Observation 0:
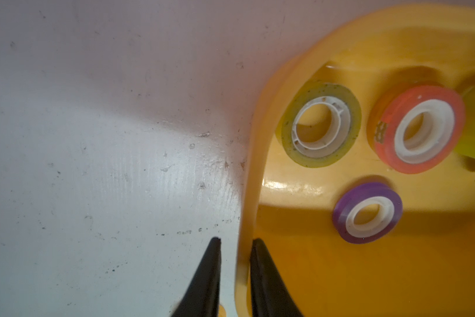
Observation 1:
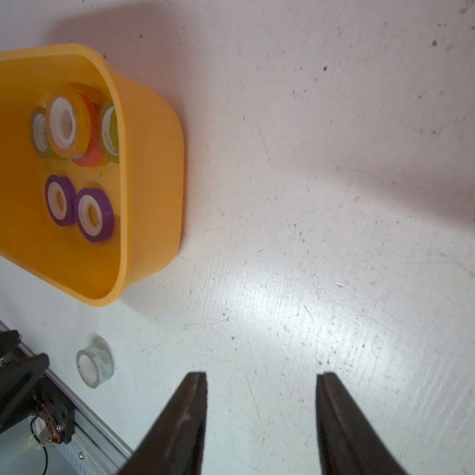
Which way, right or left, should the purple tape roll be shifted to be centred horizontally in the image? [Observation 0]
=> left
